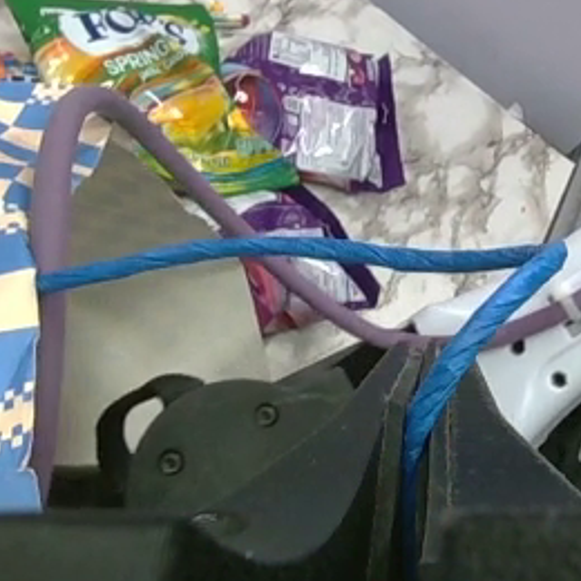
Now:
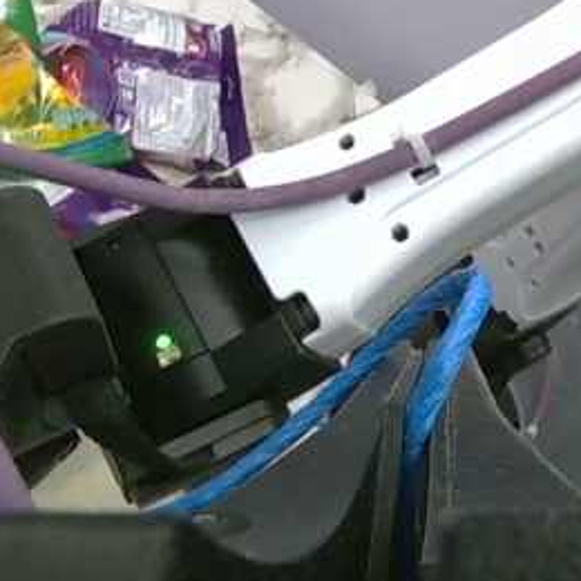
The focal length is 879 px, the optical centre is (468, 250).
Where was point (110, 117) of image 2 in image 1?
[277, 141]
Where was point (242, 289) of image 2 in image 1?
moved
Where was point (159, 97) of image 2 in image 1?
[321, 122]
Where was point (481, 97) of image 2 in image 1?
moved
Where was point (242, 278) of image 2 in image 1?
moved
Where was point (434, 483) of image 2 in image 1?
on the gripper
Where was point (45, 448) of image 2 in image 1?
moved
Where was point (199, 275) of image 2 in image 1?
moved
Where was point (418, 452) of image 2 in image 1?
on the gripper
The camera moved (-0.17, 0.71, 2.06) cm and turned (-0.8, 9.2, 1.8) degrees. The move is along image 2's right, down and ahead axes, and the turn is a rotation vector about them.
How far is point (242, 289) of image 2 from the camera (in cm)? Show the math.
Same point in image 1: it moved, so can't triangulate
Depth: about 26.2 cm
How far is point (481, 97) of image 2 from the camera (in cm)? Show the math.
Same point in image 1: it moved, so can't triangulate
Depth: about 26.7 cm
